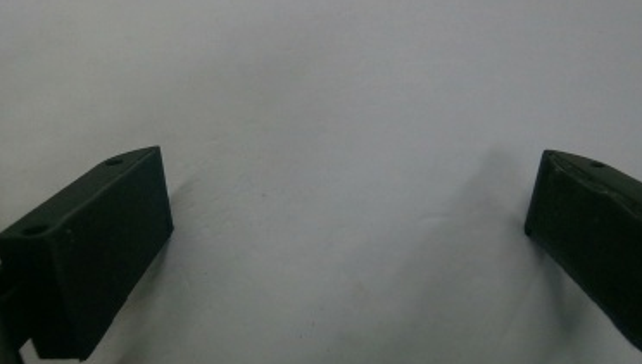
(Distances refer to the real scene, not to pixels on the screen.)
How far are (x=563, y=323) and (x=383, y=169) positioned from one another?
0.06 m

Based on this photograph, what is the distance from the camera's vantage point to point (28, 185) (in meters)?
0.10

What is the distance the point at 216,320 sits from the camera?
89 mm

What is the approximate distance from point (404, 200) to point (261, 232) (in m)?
0.04

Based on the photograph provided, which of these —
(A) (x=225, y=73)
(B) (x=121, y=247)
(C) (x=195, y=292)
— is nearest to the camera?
(B) (x=121, y=247)

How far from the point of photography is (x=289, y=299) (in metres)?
0.09

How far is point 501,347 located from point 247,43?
11.2 cm

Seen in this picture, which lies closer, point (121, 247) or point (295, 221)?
point (121, 247)

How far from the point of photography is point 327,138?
10.8 centimetres

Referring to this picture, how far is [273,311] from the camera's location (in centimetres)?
9.0

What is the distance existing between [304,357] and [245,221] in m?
0.04

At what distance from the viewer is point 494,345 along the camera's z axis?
0.09m

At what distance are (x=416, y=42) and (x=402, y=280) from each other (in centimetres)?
7.8

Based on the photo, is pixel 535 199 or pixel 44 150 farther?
pixel 44 150

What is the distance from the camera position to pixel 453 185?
10.3 cm

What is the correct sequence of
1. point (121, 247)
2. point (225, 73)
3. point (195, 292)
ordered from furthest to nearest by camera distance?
point (225, 73)
point (195, 292)
point (121, 247)

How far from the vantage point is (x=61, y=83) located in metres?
0.11

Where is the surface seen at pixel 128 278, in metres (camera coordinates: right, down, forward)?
(-0.037, 0.019, 0.073)

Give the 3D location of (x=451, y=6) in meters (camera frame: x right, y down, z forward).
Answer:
(0.046, -0.062, 0.130)

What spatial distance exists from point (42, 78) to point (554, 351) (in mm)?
160

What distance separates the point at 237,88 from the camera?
114 mm

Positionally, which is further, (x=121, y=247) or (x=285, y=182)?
(x=285, y=182)

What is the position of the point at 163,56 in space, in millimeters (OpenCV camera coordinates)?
(-50, -40, 119)
